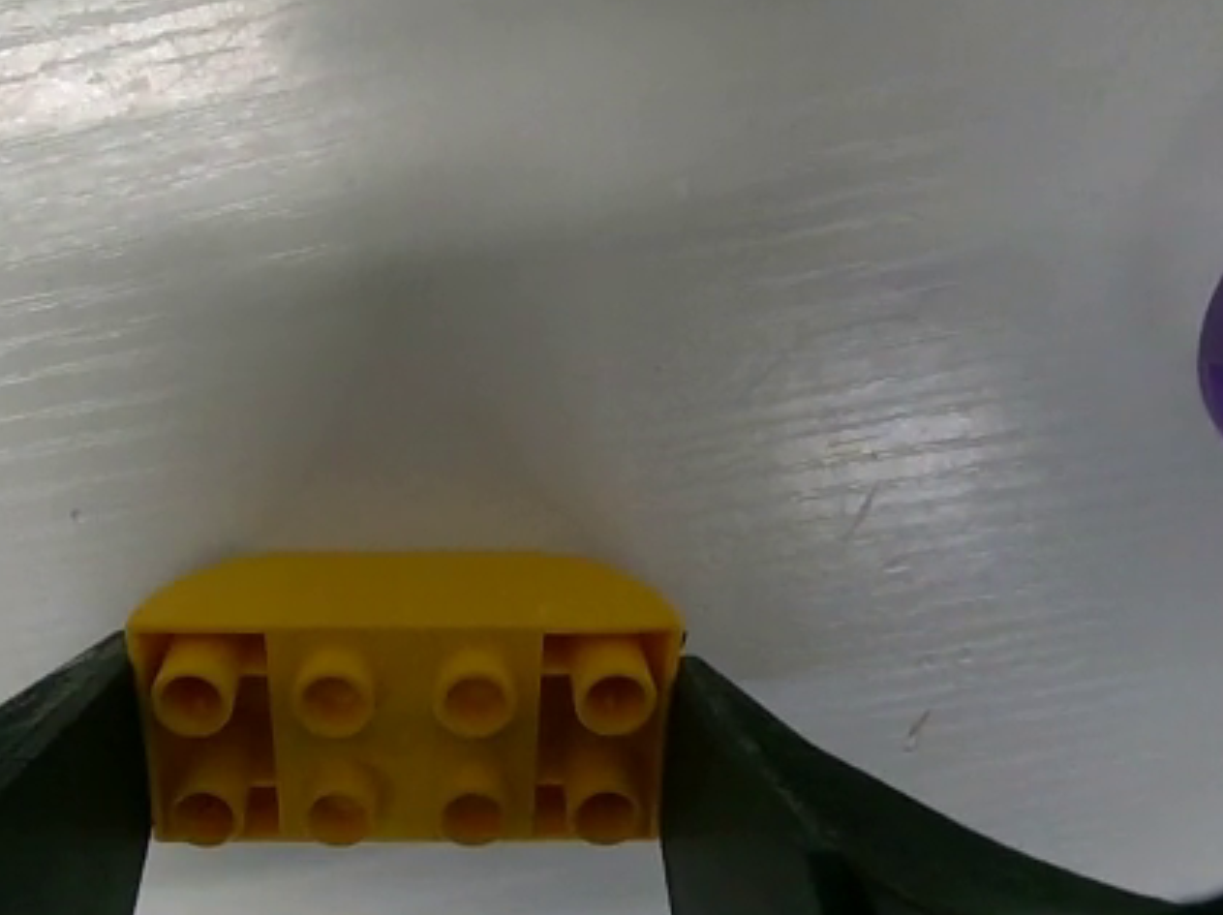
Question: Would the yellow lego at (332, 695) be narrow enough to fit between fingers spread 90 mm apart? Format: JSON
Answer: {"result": true}

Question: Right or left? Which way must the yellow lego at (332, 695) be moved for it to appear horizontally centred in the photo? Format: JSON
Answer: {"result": "right"}

